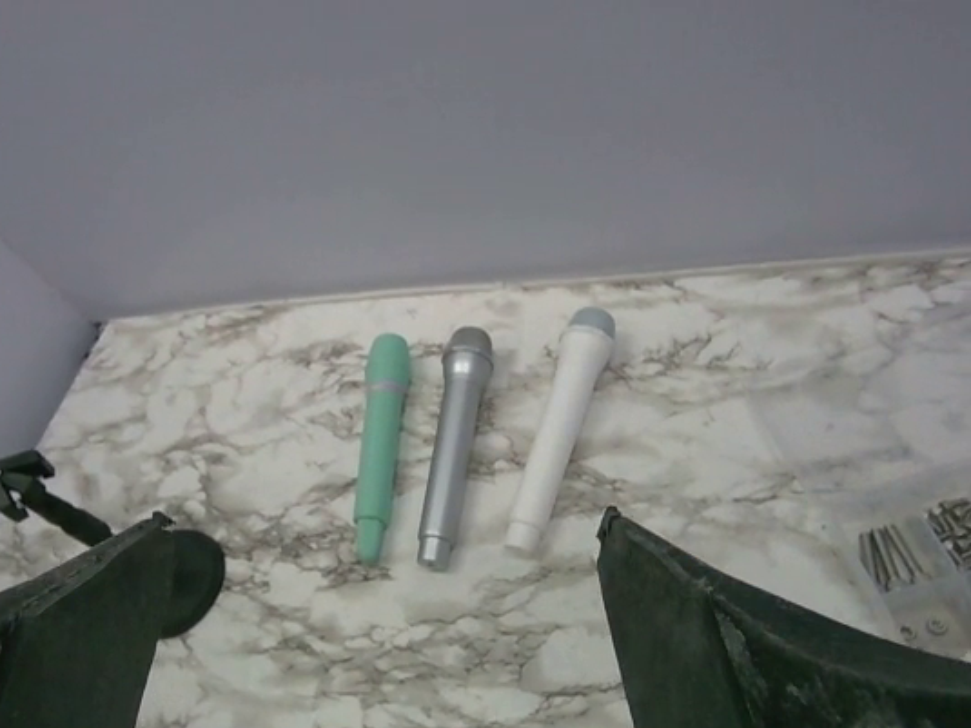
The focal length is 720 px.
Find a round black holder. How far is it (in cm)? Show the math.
Pixel: (200, 563)
Endpoints: (189, 628), (200, 532)
Size in the image = sqrt((200 - 189)**2 + (628 - 532)**2) = 97 px
Real size ~ 9.3 cm
Depth = focal length * real size / size in the image = 720 * 9.3 / 97 = 69.0 cm
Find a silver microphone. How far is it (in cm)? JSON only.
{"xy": [467, 362], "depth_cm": 66.0}
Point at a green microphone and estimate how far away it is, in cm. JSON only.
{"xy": [391, 367], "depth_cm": 69.4}
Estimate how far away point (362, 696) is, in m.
0.56
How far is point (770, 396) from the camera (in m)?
0.57
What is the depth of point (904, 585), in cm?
46.2
